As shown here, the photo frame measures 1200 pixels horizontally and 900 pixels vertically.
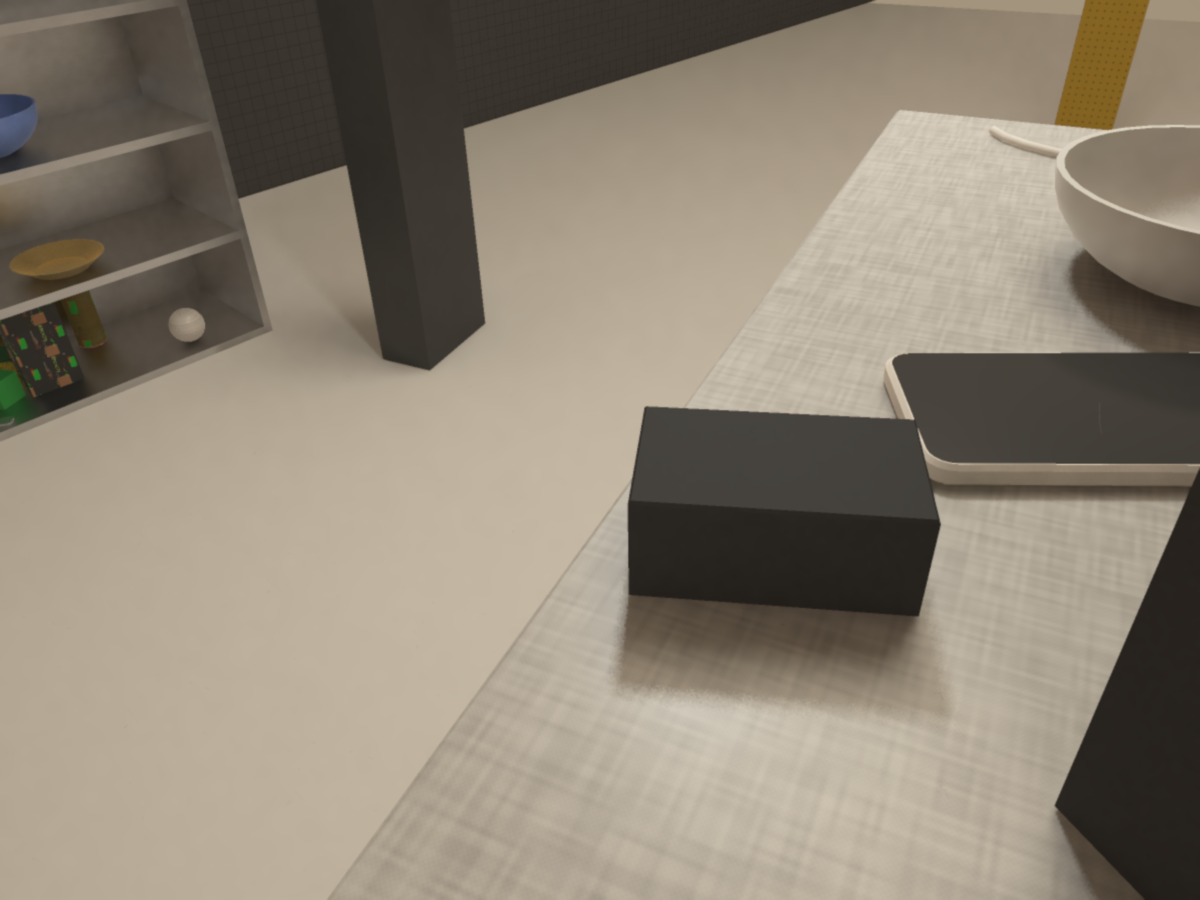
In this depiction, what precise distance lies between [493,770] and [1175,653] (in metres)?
0.137

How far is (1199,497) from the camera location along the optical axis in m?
0.148

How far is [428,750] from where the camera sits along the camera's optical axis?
1102 millimetres

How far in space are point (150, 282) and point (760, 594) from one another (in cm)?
206.1

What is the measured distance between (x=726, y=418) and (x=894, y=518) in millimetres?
57

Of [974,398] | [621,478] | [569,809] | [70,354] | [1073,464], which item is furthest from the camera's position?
[70,354]

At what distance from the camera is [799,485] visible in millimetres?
238

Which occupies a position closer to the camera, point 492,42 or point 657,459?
point 657,459

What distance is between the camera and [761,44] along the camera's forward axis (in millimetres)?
3849

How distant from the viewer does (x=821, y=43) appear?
3834mm

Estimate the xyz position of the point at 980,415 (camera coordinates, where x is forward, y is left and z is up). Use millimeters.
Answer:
(304, -123, 11)

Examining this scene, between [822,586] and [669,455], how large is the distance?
0.052m

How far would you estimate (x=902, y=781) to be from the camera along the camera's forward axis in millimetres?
205

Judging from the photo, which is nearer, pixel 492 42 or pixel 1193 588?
pixel 1193 588

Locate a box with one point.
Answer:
(781, 510)

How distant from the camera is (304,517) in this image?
4.780 ft

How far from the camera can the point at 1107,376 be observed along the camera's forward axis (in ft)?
1.053

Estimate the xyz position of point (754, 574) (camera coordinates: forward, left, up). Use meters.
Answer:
(0.243, -0.040, -0.032)
